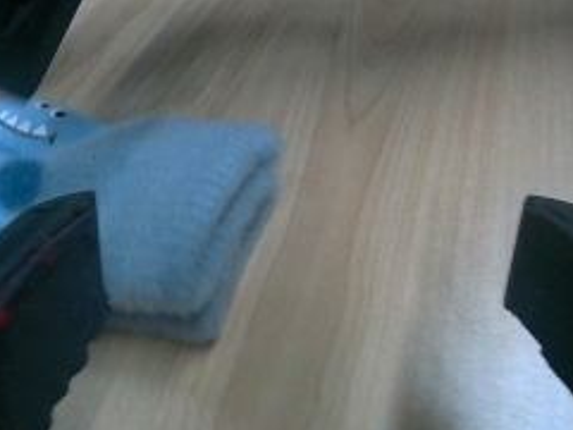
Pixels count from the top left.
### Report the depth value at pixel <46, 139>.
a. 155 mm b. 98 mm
a

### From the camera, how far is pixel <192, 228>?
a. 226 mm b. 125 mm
b

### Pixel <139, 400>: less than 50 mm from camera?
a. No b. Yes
a

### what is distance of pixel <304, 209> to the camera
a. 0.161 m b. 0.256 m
a

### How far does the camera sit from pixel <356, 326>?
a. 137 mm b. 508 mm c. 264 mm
a

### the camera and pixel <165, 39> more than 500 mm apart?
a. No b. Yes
a

